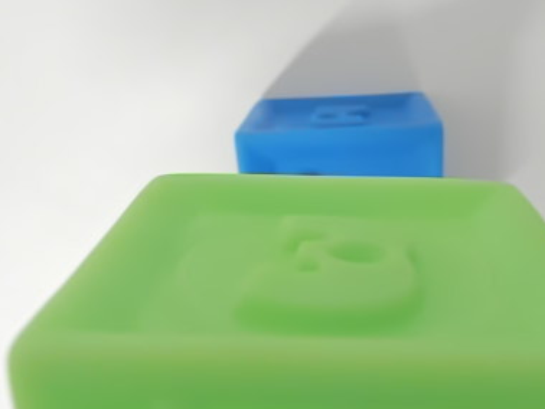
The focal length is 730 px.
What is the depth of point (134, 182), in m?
0.24
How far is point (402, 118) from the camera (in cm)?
19.4
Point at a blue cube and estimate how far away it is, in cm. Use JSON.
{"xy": [359, 133], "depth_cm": 18.2}
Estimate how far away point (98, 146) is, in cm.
23.7
